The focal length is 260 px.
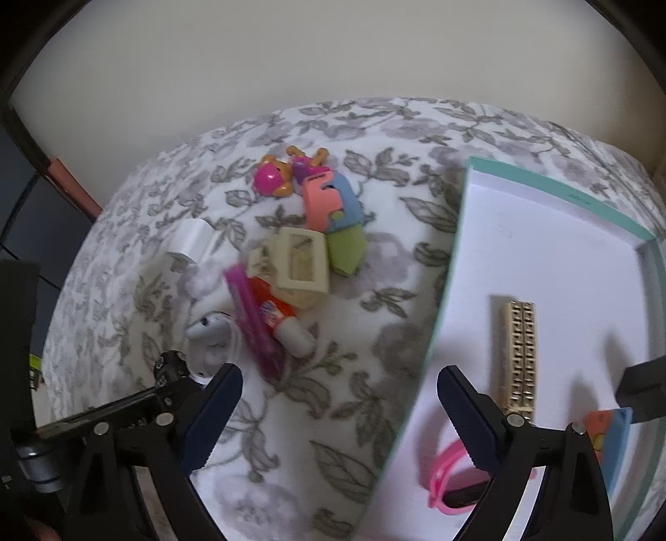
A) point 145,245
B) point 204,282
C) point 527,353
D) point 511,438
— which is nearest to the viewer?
point 511,438

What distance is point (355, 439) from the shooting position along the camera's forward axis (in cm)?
13.8

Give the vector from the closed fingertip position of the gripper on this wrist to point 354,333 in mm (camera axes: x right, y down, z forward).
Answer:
(10, -10, 38)

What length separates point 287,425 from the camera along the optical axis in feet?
0.49

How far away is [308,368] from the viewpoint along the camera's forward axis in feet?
0.54

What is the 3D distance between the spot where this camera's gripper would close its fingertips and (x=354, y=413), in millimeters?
41

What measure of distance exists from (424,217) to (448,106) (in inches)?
8.95

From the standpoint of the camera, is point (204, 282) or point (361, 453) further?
point (204, 282)

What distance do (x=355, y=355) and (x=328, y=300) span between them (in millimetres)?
44

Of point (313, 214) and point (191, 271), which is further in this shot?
point (191, 271)

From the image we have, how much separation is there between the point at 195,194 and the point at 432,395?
14.53 inches

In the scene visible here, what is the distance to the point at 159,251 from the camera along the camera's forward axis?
10.68 inches

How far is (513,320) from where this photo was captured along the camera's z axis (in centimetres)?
12.6

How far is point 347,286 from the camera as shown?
18.3 centimetres

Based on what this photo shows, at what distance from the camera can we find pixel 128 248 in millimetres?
311

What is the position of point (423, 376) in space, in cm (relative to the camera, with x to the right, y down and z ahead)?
(4.6, 4.4, 12.6)

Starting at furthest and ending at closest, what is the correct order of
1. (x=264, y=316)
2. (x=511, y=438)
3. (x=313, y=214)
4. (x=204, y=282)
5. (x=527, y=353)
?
(x=204, y=282), (x=313, y=214), (x=264, y=316), (x=527, y=353), (x=511, y=438)

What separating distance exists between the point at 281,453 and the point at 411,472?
0.08 metres

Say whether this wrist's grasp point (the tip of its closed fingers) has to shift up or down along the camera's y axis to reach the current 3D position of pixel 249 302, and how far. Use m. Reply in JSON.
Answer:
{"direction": "up", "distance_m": 0.030}

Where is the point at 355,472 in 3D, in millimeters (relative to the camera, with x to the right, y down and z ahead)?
(11, 109, 128)

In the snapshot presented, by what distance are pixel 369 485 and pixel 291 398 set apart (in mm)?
77

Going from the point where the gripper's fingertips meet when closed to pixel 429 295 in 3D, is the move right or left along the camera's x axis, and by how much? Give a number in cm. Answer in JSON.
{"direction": "right", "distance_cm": 6.1}

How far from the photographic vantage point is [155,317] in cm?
22.3

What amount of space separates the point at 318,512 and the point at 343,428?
0.210 feet

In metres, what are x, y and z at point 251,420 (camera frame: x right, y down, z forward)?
(-0.061, 0.089, 0.157)

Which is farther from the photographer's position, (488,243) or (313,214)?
(313,214)

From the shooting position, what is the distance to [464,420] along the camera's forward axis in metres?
0.08
